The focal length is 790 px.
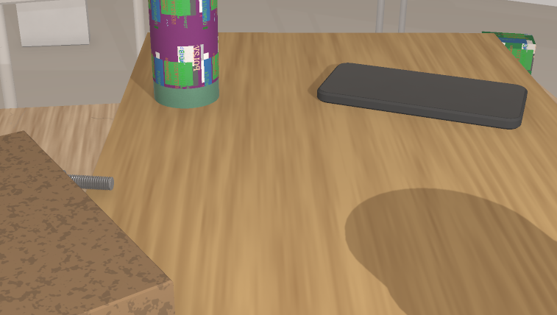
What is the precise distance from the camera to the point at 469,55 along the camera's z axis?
670 mm

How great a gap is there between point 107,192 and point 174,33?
137 mm

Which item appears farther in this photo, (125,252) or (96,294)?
(125,252)

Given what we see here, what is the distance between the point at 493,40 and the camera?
70.6 centimetres

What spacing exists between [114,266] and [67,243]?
0.03m

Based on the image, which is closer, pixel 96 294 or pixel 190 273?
pixel 96 294

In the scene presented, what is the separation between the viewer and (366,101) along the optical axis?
56.1 cm

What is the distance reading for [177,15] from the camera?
530 mm

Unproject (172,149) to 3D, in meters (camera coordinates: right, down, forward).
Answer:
(-0.068, -0.005, 0.502)

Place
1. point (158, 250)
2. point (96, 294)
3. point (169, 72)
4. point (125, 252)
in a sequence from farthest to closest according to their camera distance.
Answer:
point (169, 72) > point (158, 250) > point (125, 252) > point (96, 294)

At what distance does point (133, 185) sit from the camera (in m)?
0.46

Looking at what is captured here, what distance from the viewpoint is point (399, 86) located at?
582 millimetres

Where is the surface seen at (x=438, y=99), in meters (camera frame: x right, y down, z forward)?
(0.114, -0.041, 0.560)

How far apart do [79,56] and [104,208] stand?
7.837 ft

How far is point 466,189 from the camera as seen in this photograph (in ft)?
1.51

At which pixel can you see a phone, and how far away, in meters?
[425, 95], 0.567 meters

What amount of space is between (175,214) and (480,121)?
229mm

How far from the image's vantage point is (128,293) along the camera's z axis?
1.045ft
